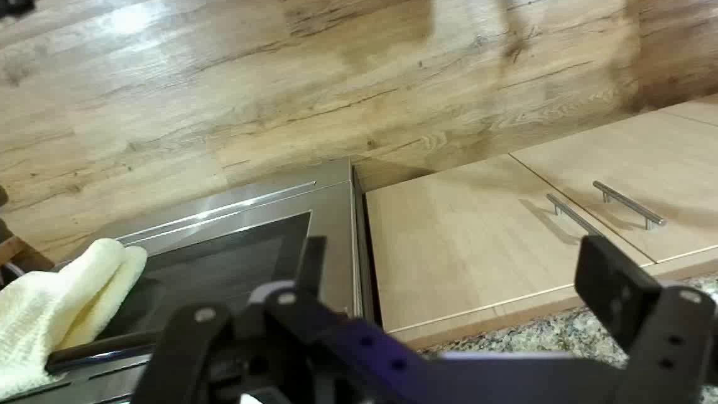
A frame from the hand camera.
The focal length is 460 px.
### Which is nearer to the camera, would you say: the pale yellow cloth towel @ (46, 316) or the point at (458, 217)?
The pale yellow cloth towel @ (46, 316).

### Range to the point at (525, 34)?
Approx. 118.1 centimetres.

### If I'm looking through this camera, how far away is the point at (72, 108)?
Approx. 125.3 centimetres.

### Would the point at (576, 363) be more than 20 centimetres from the camera in this shot?
No.

